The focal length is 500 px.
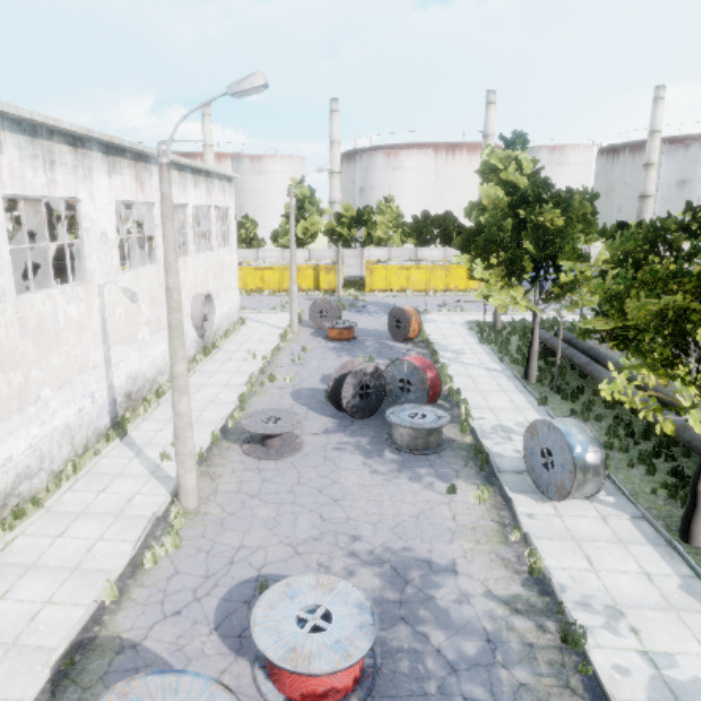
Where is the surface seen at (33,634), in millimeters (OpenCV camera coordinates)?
(-5794, 5167, 8952)

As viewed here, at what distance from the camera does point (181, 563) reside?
10955mm

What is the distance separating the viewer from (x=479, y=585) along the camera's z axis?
10.7 meters

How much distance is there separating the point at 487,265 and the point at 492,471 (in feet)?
27.3

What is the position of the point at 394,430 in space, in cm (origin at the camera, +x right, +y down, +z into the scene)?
(137, 259, 1679)

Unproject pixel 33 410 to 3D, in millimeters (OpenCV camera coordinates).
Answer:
(-8600, 1624, 13009)

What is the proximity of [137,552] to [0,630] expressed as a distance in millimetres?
2843

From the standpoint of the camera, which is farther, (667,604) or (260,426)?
(260,426)

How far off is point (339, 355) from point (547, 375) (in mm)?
10076

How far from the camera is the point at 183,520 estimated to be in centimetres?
1211

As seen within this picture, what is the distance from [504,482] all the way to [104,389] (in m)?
13.1

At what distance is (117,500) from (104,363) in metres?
5.48

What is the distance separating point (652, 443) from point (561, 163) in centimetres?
7349

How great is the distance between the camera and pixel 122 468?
14822 mm

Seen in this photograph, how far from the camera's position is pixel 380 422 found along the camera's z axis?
18.5 m

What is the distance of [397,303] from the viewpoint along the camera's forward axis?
42.8m

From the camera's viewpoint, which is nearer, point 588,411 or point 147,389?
point 588,411

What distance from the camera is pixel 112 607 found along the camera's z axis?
9657 millimetres

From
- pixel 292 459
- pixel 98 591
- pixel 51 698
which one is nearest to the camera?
pixel 51 698

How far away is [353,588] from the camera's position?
9240mm

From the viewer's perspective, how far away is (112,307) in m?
17.1

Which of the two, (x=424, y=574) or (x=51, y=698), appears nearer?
(x=51, y=698)

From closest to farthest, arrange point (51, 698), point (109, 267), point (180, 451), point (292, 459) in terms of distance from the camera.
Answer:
point (51, 698)
point (180, 451)
point (292, 459)
point (109, 267)
